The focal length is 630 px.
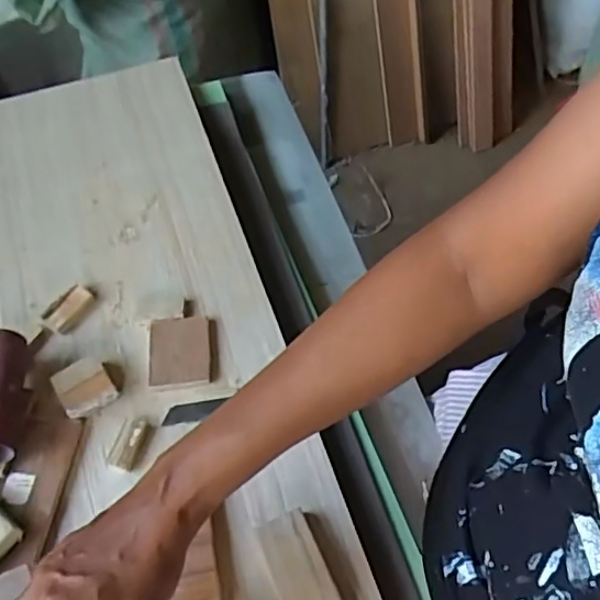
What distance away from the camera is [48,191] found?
66.2cm

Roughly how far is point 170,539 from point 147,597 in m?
0.03

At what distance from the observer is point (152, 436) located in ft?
1.68

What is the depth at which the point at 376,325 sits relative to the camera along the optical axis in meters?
0.35

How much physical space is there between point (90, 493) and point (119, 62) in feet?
4.01

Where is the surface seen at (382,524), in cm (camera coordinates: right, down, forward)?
(6.8, 18.3, 50.4)

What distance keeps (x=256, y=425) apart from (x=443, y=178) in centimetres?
141.9

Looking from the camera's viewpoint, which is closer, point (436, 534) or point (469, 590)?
point (469, 590)

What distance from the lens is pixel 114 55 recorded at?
144.9cm

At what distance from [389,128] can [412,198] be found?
0.696 ft

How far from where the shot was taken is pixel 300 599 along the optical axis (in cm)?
42.3

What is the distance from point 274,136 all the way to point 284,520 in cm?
47.3

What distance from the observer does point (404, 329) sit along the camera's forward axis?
346 mm

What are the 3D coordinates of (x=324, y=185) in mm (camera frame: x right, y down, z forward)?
(29, -132, 733)

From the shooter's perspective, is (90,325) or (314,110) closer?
(90,325)

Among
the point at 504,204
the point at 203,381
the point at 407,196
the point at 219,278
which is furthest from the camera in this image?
the point at 407,196

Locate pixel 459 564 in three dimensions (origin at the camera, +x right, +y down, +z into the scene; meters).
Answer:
(0.091, 0.151, 0.350)

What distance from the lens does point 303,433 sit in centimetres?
35.2

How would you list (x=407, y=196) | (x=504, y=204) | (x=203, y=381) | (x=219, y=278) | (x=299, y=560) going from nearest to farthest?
1. (x=504, y=204)
2. (x=299, y=560)
3. (x=203, y=381)
4. (x=219, y=278)
5. (x=407, y=196)

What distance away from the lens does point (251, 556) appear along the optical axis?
0.45 m

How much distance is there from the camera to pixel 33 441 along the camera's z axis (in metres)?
0.51

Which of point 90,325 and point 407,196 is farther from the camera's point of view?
point 407,196

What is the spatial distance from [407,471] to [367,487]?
4.0cm
